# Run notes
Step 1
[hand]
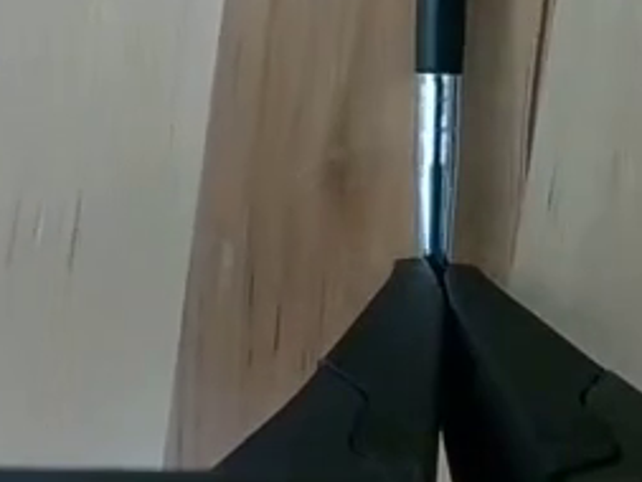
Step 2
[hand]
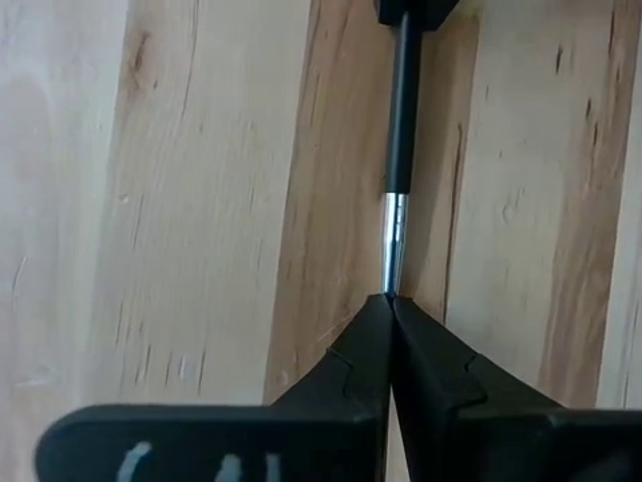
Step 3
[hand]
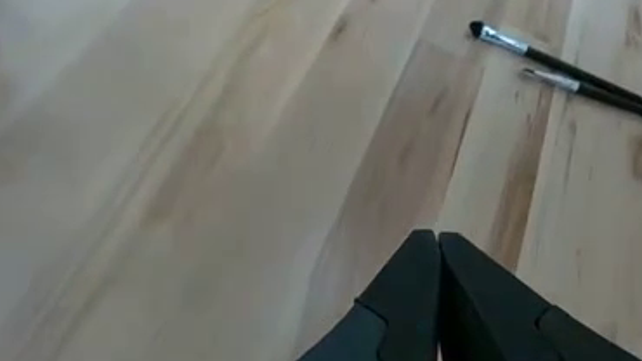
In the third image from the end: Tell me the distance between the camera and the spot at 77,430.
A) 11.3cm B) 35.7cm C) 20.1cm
A
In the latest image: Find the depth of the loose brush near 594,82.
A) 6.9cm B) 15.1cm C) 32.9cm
C
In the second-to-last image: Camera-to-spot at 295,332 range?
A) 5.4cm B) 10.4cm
B
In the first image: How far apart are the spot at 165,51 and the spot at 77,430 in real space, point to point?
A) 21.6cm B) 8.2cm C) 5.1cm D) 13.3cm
C
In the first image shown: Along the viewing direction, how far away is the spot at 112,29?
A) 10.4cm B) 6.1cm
A
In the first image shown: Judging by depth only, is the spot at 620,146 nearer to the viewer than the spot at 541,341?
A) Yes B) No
B
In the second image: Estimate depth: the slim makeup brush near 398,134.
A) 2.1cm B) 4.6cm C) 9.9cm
C
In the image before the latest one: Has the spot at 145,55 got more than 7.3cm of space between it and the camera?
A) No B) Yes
B
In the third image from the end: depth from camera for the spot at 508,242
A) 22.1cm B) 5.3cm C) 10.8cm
C
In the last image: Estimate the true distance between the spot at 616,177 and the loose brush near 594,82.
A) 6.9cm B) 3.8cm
A
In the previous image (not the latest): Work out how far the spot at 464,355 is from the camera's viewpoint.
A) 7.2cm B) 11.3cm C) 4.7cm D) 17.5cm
A
